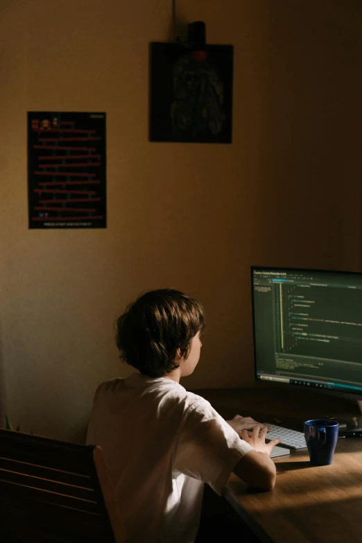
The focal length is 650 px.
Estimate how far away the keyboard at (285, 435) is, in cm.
188.0
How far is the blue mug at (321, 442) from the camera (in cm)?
165.9
